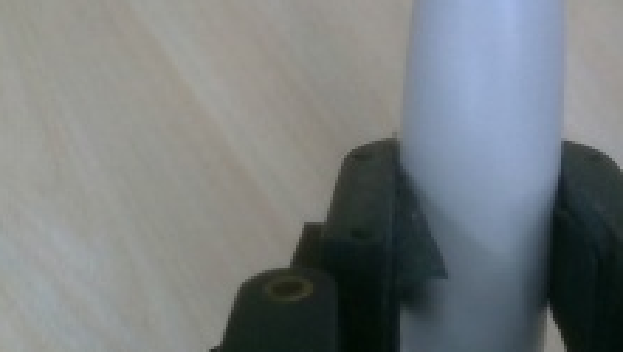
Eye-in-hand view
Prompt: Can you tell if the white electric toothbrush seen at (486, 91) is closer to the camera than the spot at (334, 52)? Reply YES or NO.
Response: YES

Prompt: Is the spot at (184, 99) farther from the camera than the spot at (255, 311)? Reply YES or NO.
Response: YES

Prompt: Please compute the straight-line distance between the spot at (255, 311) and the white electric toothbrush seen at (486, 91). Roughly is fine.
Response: 4 cm

